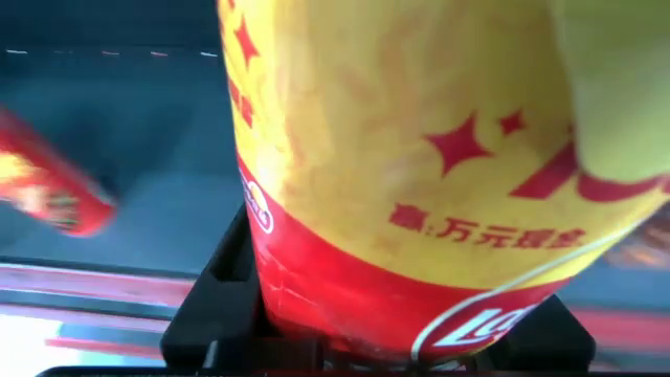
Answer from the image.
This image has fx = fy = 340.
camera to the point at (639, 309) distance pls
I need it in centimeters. 34.6 cm.
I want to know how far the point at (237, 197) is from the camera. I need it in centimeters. 42.1 cm.
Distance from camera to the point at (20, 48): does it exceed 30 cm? Yes.
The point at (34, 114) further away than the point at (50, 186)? Yes.
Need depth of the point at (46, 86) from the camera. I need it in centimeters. 55.8 cm.
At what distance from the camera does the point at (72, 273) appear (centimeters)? 38.0 cm.
